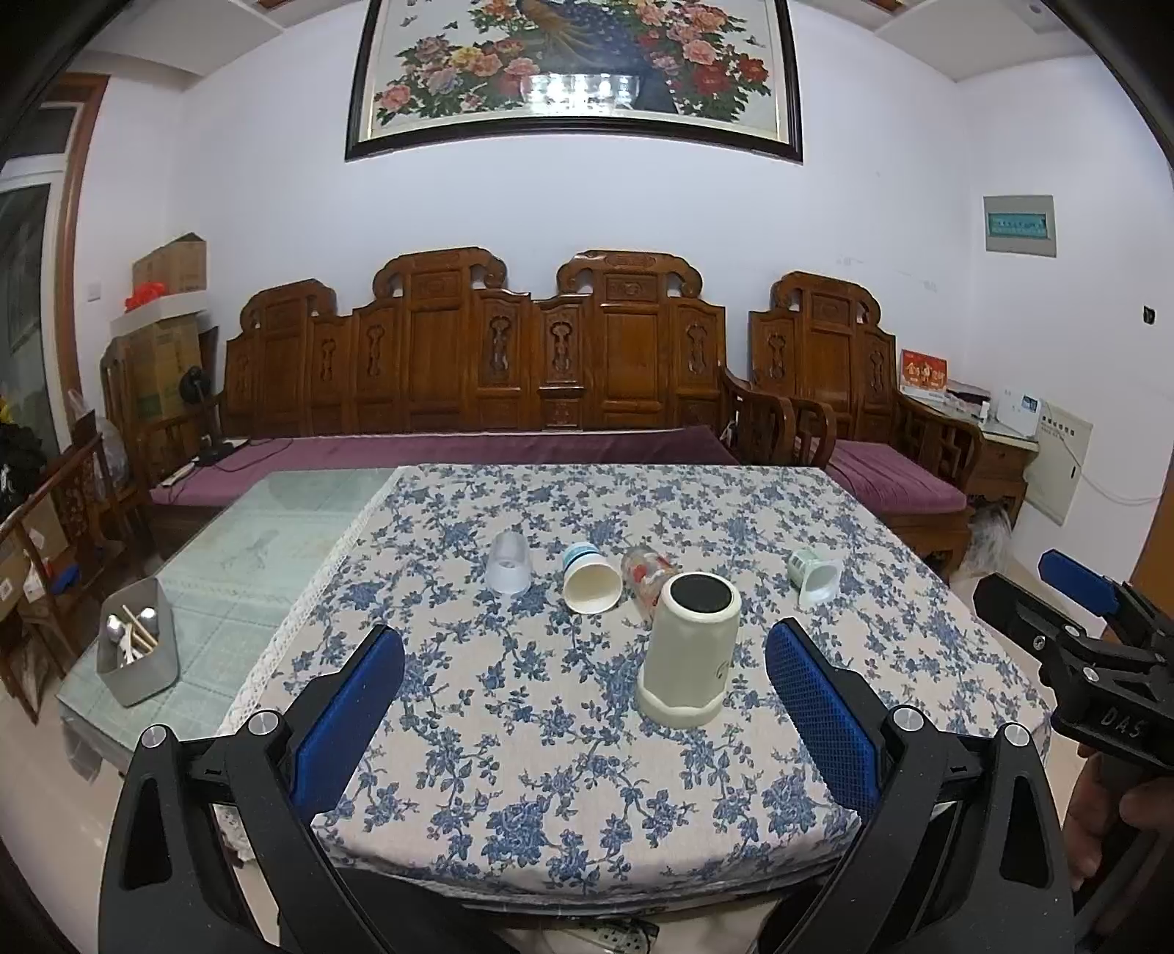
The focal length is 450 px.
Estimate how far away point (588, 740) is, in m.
0.374
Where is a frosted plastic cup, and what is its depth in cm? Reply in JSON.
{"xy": [507, 571], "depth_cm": 55.9}
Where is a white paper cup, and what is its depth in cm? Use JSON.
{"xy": [593, 588], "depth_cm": 54.1}
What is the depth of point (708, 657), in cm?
35.1
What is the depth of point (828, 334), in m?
1.534
